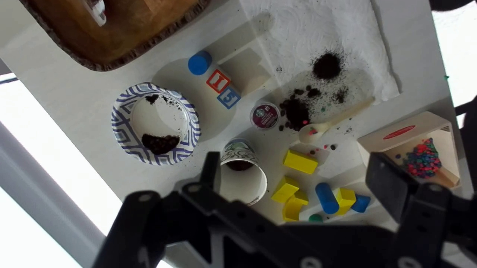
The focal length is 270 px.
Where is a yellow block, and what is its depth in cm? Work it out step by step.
Pixel: (297, 161)
Endpoints: (285, 156), (315, 167)
Size in pixels = sqrt((315 - 285)^2 + (167 - 156)^2) = 32 px
Real size ≈ 6.3 cm
Depth = focal length * real size / size in pixels = 270 * 6.3 / 32 = 53.2 cm
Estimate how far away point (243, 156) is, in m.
0.41
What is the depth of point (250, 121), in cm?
49.5
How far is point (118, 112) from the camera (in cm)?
45.6
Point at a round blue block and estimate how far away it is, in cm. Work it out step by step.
Pixel: (201, 60)
Endpoints: (193, 55), (207, 69)
Size in pixels = sqrt((207 - 193)^2 + (69 - 55)^2) = 20 px
Real size ≈ 2.8 cm
Depth = focal length * real size / size in pixels = 270 * 2.8 / 20 = 37.8 cm
